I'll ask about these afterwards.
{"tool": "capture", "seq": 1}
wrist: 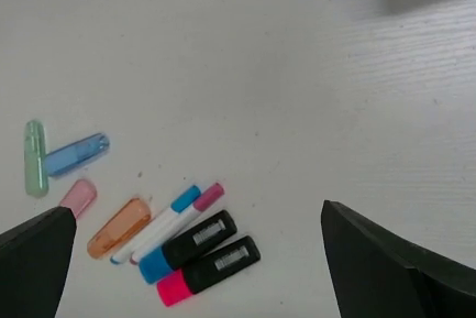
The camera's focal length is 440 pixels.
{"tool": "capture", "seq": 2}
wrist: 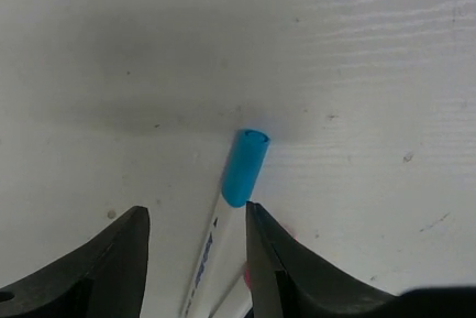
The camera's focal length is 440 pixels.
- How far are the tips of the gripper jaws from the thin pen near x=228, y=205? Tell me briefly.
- My estimate: 4.2 cm.
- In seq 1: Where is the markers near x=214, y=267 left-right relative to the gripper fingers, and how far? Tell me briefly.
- It's 0.8 cm to the right.
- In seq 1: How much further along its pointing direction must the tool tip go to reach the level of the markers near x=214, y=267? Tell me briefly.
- 9.2 cm in the pointing direction.
